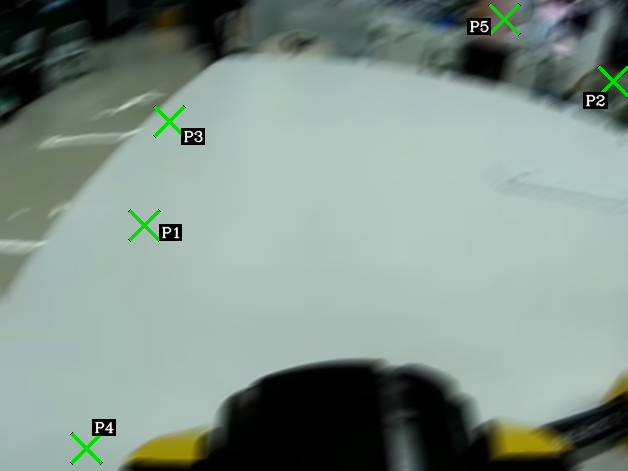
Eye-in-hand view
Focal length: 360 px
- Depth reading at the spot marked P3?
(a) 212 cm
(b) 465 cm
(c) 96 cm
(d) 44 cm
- (d) 44 cm
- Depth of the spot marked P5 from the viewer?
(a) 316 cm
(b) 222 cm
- (b) 222 cm
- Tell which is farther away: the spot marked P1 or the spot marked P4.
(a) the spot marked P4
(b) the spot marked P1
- (b) the spot marked P1
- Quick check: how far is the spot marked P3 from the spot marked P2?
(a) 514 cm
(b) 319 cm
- (b) 319 cm
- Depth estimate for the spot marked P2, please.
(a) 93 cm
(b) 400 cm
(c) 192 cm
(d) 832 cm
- (c) 192 cm
